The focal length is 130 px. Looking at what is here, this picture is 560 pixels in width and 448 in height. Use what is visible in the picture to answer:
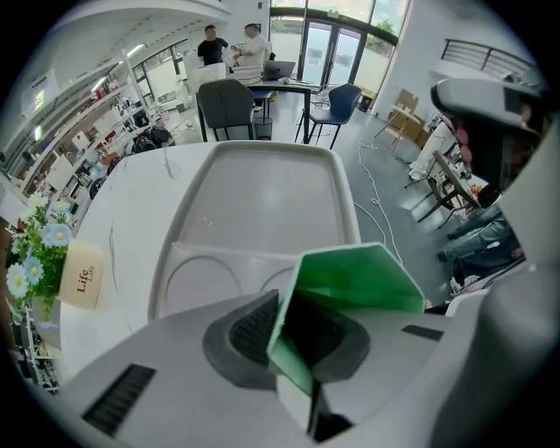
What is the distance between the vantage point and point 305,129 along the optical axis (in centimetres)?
108.7

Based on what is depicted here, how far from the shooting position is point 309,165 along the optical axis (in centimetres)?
21.1

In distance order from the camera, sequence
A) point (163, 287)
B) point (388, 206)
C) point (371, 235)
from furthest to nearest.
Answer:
point (388, 206)
point (371, 235)
point (163, 287)

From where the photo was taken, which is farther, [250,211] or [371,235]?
[371,235]

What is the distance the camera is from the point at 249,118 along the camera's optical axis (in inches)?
37.17

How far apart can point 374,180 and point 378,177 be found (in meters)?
0.136

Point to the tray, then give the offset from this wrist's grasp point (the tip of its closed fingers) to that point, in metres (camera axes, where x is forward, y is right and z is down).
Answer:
(262,188), offset (0.077, -0.033, -0.107)

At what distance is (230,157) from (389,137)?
11.956 ft

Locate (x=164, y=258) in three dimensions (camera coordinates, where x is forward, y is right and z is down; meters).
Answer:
(0.125, -0.139, 0.040)

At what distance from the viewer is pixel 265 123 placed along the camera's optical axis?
1.358 meters

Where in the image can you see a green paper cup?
[349,280]

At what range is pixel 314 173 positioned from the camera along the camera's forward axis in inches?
8.03

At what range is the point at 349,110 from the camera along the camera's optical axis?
983 mm

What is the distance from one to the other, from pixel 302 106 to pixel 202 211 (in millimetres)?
3644

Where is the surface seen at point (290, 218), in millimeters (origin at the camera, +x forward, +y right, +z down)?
(169, 13, -9)

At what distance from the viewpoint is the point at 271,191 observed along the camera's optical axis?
0.186m

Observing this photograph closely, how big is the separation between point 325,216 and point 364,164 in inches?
74.33

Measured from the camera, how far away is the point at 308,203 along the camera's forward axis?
180 millimetres

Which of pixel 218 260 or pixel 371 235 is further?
pixel 371 235
